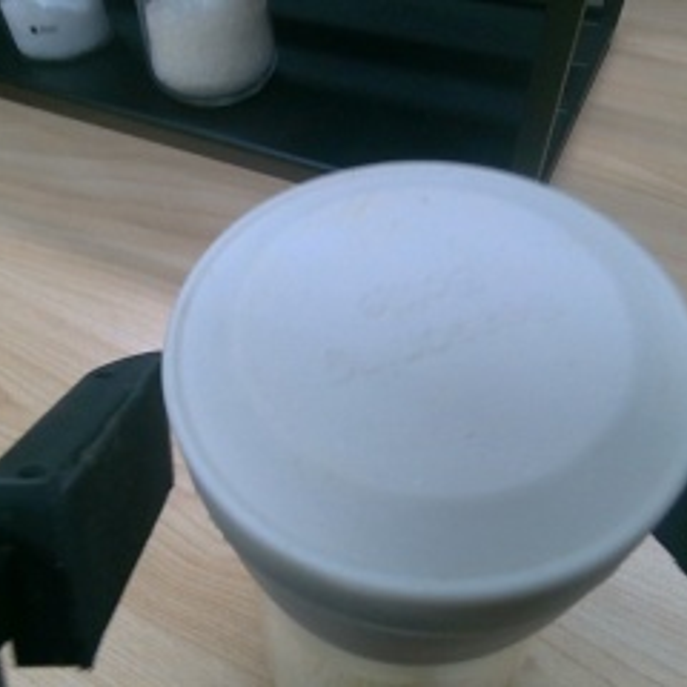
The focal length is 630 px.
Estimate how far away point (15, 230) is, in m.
0.279
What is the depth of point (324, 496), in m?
0.063
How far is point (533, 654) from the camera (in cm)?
16.6
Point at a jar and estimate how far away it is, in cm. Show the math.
Location: (207, 35)
Opposite edges: (147, 52), (273, 52)
Span in pixels = 273 − 147 = 126 px
Actual span ≈ 6.1 cm
Depth = focal length × actual span ÷ span in pixels = 630 × 6.1 ÷ 126 = 30.5 cm
